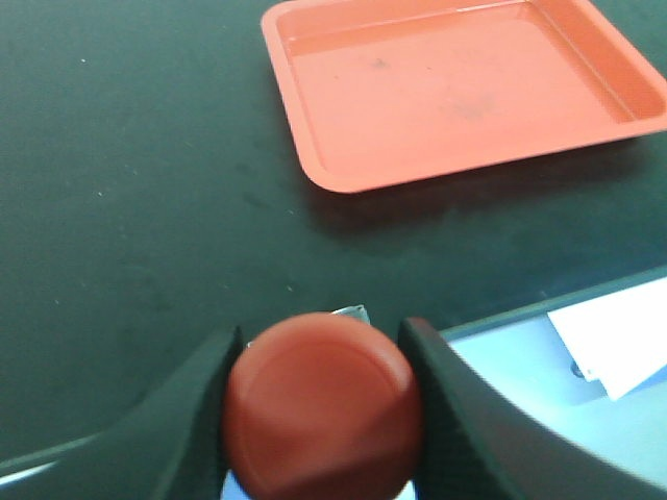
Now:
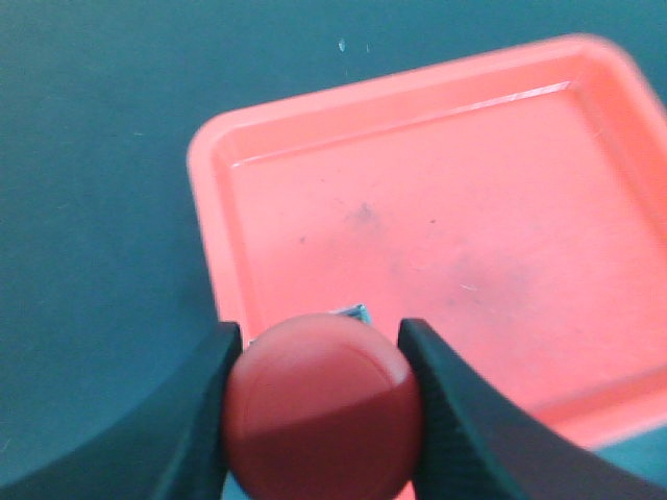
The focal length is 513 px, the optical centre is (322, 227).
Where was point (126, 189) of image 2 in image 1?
[218, 53]
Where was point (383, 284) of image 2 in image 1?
[392, 99]
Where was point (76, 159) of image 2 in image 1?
[185, 39]
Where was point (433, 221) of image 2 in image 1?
[428, 68]
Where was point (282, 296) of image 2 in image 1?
[322, 104]
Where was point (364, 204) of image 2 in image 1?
[380, 60]
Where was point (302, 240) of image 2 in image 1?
[337, 77]
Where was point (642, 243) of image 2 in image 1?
[578, 78]
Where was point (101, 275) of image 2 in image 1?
[200, 94]
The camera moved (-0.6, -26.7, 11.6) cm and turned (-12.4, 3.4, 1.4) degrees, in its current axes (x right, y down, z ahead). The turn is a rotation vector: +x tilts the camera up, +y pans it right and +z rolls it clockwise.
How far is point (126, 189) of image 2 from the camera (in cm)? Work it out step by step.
Same point in image 1: (218, 53)
Lens distortion: small
Corrected for the turn = (218, 53) rotated by (12.4, -3.4, -1.4) degrees = (167, -83)
Parallax in y = -83 - 189 = -272 px
Pixels from centre = -83 - 227 = -310 px
Depth = (focal length · move down - pixels from centre · move ahead) / parallax = (513 · (-26.7) - (-310) · 11.6) / (-272) = (-13697.1 - (-3596)) / (-272) = -10101.1 / (-272) = 37.1 cm
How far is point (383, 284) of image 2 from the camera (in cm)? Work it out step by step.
Same point in image 1: (392, 99)
Lens distortion: small
Corrected for the turn = (392, 99) rotated by (12.4, -3.4, -1.4) degrees = (361, -28)
Parallax in y = -28 - 284 = -312 px
Pixels from centre = -28 - 227 = -255 px
Depth = (focal length · move down - pixels from centre · move ahead) / parallax = (513 · (-26.7) - (-255) · 11.6) / (-312) = (-13697.1 - (-2958)) / (-312) = -10739.1 / (-312) = 34.4 cm
